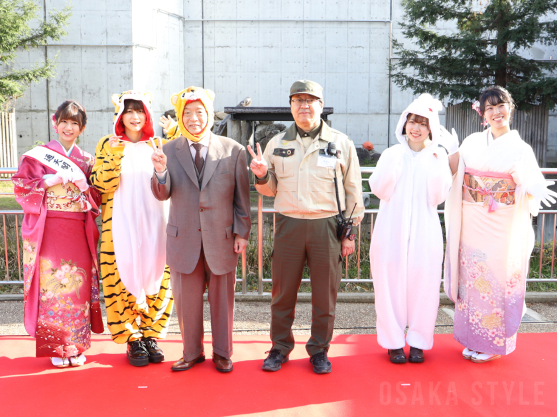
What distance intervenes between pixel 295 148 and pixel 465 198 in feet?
4.05

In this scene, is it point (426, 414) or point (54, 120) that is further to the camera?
point (54, 120)

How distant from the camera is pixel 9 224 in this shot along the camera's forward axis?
18.7 ft

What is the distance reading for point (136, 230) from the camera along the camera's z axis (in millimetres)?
3055

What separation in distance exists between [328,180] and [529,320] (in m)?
2.45

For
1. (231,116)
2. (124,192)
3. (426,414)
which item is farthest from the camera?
(231,116)

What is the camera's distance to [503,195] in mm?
3100

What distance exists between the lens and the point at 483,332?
319cm

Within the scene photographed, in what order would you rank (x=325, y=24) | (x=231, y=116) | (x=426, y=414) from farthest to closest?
1. (x=325, y=24)
2. (x=231, y=116)
3. (x=426, y=414)

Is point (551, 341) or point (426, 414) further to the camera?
point (551, 341)

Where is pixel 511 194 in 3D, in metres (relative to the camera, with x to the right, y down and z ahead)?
(1.52, -0.09, 3.10)

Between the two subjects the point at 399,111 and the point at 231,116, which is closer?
the point at 231,116

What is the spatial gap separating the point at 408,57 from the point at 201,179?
321 inches

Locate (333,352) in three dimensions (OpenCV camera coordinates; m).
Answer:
(0.39, 1.02, 3.38)

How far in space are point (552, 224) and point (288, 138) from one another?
545cm

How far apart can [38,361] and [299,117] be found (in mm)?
2390

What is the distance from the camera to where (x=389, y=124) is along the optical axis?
13508mm

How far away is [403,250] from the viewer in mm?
3123

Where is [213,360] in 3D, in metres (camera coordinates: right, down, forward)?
(-0.43, 1.01, 3.16)

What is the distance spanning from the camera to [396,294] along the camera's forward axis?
10.4 ft

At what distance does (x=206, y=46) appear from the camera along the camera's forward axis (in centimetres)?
1317

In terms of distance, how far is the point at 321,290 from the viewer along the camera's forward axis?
10.00ft

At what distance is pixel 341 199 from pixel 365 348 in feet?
3.87
